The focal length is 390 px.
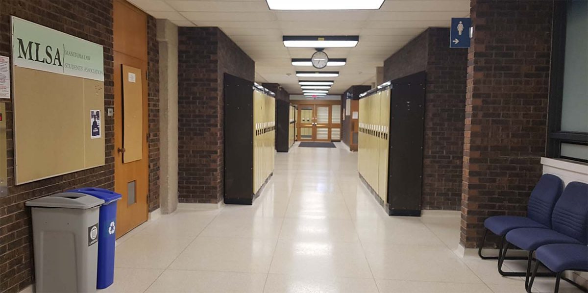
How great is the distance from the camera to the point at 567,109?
3.77 m

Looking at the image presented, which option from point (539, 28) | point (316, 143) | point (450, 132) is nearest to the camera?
point (539, 28)

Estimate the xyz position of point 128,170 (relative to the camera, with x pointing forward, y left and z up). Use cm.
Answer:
(472, 201, -29)

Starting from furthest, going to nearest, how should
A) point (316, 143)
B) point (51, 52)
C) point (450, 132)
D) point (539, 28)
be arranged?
point (316, 143), point (450, 132), point (539, 28), point (51, 52)

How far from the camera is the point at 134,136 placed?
4809mm

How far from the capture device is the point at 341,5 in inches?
176

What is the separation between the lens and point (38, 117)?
3.05 metres

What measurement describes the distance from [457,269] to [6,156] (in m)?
3.91

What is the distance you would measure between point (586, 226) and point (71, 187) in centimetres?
441

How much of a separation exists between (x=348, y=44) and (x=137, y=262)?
4.70 metres

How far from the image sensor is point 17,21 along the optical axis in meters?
2.82

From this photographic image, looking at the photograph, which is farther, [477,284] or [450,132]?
[450,132]

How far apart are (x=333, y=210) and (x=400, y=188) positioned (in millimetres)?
1071

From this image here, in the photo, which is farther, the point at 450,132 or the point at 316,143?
the point at 316,143

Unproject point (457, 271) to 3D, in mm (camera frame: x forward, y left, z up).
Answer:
(3701, -1557, -1190)

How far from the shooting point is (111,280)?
331 centimetres

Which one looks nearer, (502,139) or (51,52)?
(51,52)

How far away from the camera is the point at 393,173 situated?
5766 mm

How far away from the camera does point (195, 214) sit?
18.7ft

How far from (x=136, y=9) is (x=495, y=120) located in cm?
437

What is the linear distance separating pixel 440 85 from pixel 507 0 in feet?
6.01

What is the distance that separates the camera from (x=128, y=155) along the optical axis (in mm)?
4652

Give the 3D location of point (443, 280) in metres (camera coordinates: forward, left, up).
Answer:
(3.49, -1.34, -1.20)
